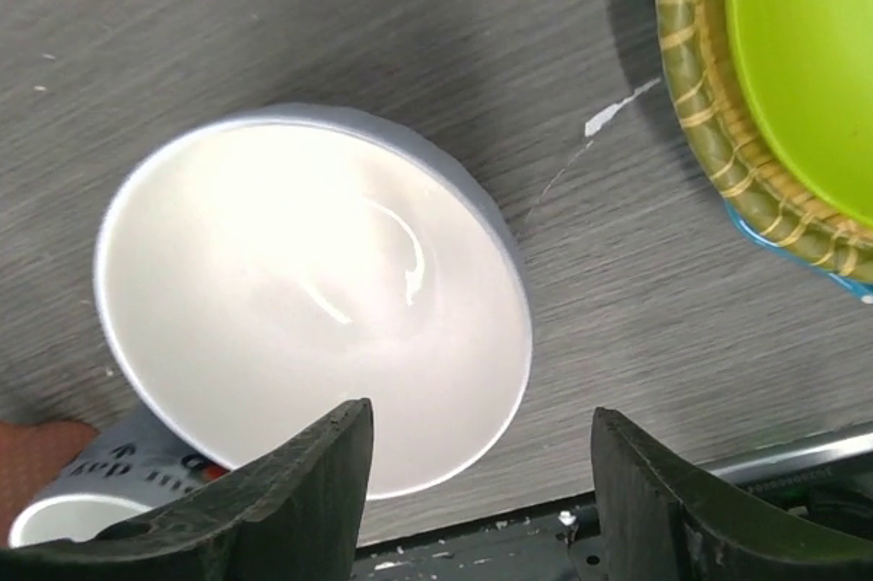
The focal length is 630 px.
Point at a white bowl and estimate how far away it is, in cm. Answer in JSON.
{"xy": [308, 283], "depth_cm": 21.8}
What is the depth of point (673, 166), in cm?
20.3
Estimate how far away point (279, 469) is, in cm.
10.2
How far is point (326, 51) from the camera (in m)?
0.192
